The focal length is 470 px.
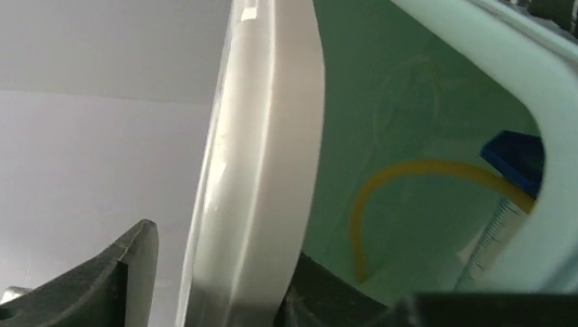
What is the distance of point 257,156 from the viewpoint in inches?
3.57

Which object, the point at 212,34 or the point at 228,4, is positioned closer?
the point at 228,4

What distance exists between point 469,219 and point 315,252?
0.423ft

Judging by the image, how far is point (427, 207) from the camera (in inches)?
13.65

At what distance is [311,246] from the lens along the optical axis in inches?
15.43

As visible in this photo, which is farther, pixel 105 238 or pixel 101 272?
pixel 105 238

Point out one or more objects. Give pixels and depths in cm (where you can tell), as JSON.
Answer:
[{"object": "lid", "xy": [255, 127], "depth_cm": 9.3}, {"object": "clear blue-capped tube", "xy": [515, 159]}]

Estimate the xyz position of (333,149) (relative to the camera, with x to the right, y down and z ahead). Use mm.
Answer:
(30, -9, 338)

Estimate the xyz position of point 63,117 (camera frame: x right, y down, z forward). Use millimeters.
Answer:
(-384, -79, 760)

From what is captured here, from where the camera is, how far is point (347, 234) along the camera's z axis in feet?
1.26

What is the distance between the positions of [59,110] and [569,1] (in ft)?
2.39

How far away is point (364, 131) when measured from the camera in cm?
33.4

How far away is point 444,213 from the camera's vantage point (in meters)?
0.33

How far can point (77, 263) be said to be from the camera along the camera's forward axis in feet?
2.39

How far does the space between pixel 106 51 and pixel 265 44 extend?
606 mm

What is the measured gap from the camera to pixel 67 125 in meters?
0.76

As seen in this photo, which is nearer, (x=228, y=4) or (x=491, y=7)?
(x=491, y=7)

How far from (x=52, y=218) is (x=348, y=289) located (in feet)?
2.46
